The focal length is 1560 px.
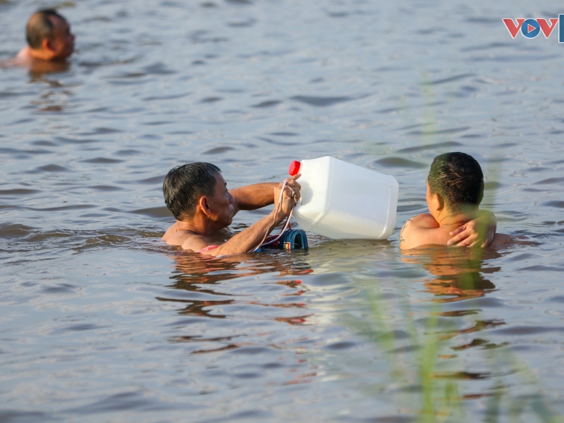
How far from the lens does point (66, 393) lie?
682 centimetres

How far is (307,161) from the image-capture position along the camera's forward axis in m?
10.1

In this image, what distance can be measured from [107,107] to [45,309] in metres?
11.1

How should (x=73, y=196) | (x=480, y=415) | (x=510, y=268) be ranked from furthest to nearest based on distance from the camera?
1. (x=73, y=196)
2. (x=510, y=268)
3. (x=480, y=415)

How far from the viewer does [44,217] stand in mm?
12817

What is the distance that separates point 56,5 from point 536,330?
93.9ft

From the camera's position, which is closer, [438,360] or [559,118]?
[438,360]

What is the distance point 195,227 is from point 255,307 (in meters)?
2.71

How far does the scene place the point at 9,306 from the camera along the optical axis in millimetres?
8966

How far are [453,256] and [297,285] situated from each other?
1.24 metres

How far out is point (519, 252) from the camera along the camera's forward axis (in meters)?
10.0

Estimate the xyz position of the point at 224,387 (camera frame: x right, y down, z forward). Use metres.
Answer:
(-0.25, 0.77, 6.78)

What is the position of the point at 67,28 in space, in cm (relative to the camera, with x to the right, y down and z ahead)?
(-338, -289, 2464)

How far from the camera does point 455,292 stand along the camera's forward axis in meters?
8.65

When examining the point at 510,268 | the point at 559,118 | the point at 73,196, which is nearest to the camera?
the point at 510,268

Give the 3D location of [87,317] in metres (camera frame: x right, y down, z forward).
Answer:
(-1.07, 0.58, 8.56)

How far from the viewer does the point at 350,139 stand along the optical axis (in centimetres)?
1633

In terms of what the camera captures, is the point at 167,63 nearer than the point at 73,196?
No

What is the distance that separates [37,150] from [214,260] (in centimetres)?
650

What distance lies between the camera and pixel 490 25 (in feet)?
84.5

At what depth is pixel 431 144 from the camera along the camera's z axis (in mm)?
15807

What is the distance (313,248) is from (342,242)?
0.22 meters

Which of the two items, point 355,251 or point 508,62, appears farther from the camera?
point 508,62
